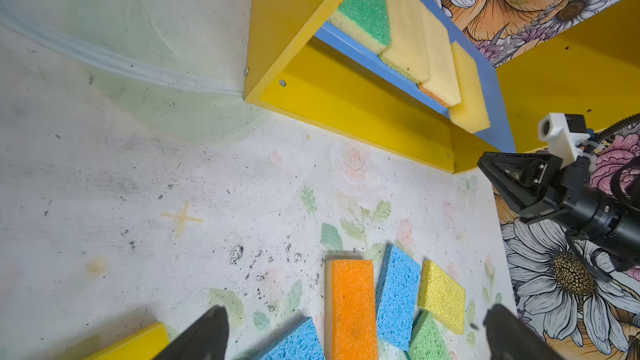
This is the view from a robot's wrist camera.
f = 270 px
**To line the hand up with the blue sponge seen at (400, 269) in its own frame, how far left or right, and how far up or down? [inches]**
Shift 2.7in right and 8.8in down.

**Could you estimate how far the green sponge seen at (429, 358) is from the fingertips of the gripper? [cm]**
roughly 38.6cm

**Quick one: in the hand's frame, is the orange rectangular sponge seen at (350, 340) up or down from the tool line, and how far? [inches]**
Move the gripper 8.6in down.

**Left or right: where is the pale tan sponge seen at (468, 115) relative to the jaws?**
Right, no doubt.

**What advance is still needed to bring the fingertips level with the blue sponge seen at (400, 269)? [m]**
Still 0.241m.

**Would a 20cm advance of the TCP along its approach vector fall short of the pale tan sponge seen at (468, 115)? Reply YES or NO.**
YES

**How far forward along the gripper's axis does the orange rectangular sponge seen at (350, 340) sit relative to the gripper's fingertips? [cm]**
13.5cm more.

